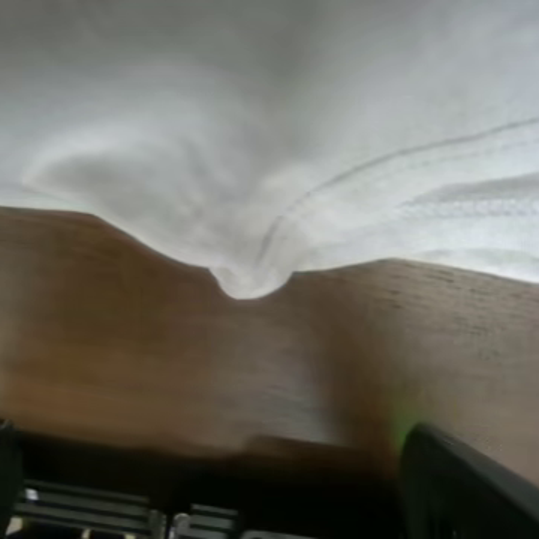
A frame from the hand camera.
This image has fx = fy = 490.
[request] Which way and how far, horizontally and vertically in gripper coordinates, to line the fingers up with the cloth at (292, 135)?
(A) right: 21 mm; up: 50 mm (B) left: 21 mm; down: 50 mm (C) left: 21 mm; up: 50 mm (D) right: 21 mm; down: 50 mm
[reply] (A) right: 21 mm; up: 50 mm
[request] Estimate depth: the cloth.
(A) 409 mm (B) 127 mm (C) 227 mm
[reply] (B) 127 mm
